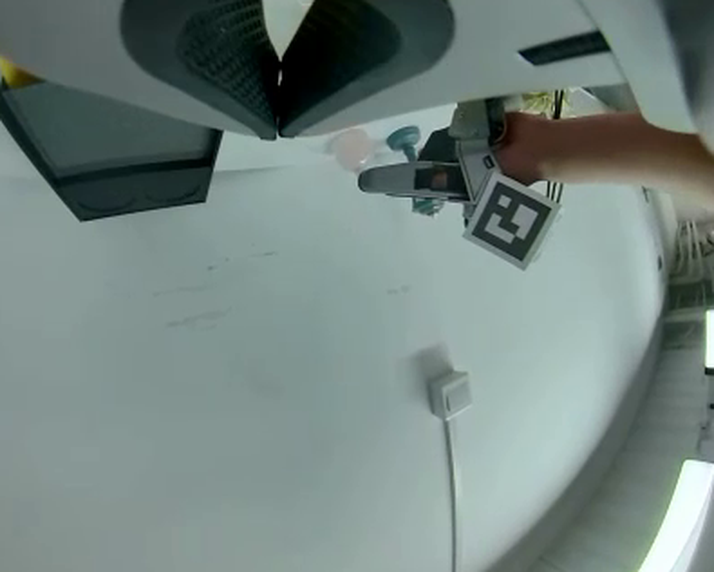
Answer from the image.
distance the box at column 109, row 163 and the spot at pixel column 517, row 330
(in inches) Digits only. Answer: 39.8
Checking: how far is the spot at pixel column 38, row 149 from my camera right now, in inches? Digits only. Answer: 5.0
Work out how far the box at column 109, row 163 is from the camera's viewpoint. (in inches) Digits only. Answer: 8.2
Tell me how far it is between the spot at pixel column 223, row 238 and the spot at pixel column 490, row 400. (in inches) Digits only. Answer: 31.1
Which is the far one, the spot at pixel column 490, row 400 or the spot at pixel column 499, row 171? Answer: spot at pixel column 490, row 400
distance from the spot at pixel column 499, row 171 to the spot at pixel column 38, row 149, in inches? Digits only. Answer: 17.2
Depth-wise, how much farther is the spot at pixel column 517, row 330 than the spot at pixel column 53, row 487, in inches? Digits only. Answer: 22.8
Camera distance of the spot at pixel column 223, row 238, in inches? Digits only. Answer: 17.7
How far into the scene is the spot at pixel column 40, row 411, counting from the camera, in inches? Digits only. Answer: 9.9
